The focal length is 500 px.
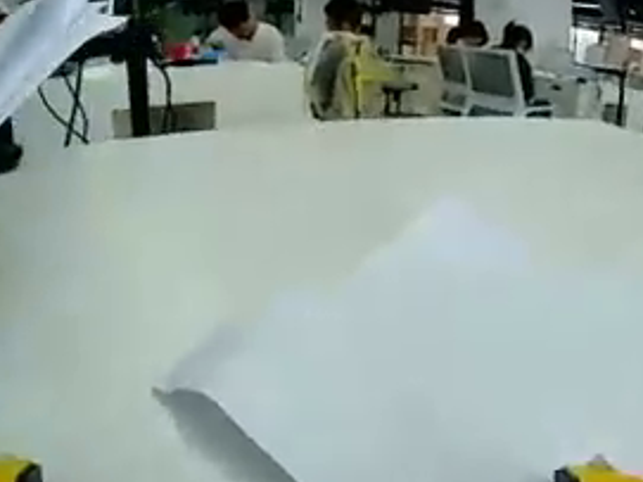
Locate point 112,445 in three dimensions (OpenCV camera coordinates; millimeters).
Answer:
(-59, 58, 125)

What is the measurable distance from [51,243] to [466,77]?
10.598 feet

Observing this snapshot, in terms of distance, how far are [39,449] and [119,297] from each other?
3.66 inches

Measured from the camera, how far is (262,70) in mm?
1985

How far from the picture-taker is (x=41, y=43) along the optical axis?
0.158m

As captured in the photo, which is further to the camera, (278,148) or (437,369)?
(278,148)

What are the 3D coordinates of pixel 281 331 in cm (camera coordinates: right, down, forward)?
(-1.5, 3.4, 18.4)

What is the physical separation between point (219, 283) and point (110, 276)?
5.4 centimetres

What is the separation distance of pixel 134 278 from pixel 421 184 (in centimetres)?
23.4

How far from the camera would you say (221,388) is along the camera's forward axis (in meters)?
0.150

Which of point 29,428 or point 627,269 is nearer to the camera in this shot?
point 29,428

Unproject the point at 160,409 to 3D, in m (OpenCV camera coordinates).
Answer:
(-0.049, 0.052, 0.141)

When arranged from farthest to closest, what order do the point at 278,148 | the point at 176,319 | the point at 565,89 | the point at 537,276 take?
the point at 565,89, the point at 278,148, the point at 537,276, the point at 176,319

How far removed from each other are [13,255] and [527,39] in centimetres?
325.5

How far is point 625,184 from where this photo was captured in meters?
0.423

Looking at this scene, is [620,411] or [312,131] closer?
[620,411]

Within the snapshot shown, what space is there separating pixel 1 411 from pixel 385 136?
486mm

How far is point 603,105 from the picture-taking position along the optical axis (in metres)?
3.129

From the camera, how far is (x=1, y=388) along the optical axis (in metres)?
0.139

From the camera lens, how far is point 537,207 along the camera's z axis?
338 mm

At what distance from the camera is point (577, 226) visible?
1.004 feet

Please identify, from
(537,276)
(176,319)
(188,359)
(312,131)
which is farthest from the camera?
(312,131)

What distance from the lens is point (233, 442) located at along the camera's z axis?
0.131 m
